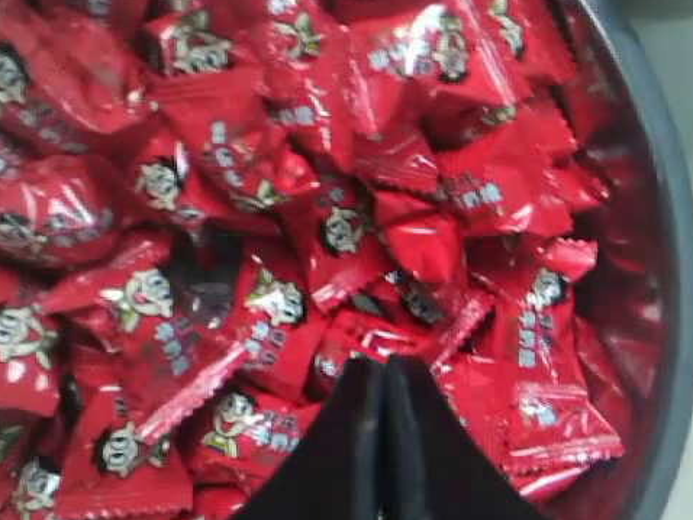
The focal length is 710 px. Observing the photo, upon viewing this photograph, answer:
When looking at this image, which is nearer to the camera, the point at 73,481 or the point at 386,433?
the point at 386,433

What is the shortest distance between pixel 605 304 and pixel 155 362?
0.117 m

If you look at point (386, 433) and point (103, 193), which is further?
point (103, 193)

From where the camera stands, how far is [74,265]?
160 mm

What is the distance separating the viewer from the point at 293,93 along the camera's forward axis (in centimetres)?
15.5

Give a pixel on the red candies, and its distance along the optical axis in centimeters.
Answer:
(215, 145), 14.9 centimeters

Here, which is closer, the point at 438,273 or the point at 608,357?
the point at 438,273

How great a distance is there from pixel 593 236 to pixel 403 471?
130 mm

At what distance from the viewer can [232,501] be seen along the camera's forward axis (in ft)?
0.578

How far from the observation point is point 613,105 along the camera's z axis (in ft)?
0.573

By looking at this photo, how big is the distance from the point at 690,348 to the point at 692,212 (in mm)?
33

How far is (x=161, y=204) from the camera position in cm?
16.2

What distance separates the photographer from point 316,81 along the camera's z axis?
0.509ft

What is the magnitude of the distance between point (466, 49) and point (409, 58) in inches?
0.64

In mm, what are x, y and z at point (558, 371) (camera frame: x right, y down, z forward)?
(55, 29, 183)

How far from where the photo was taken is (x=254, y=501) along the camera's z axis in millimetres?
77

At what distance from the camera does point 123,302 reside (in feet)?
0.508

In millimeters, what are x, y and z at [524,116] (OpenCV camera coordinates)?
(41, -33, 162)
